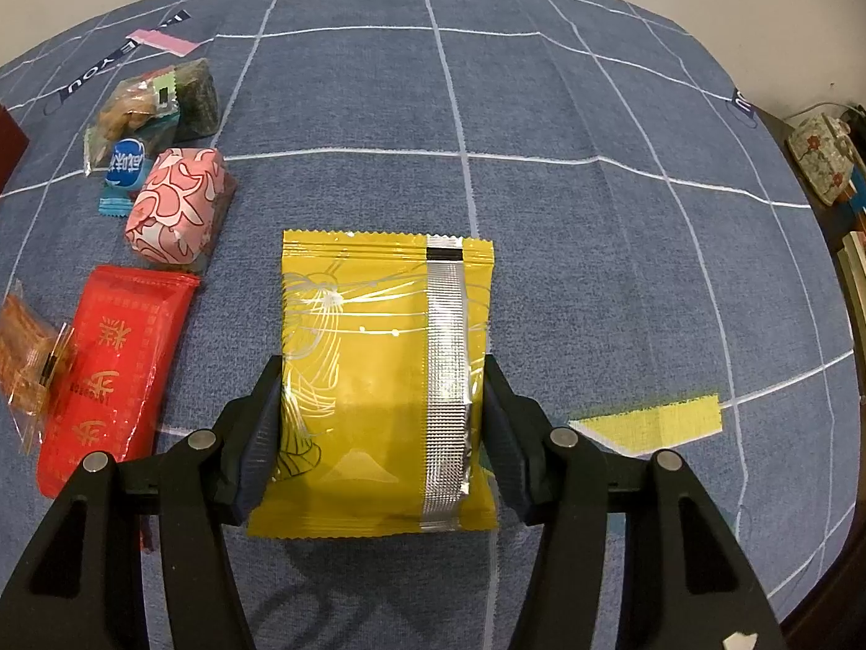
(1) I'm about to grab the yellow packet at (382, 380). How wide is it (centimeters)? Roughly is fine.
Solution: 6
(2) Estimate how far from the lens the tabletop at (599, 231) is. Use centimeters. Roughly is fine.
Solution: 15
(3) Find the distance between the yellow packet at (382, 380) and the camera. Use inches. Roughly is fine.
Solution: 4
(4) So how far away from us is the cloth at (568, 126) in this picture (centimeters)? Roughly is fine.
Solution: 18
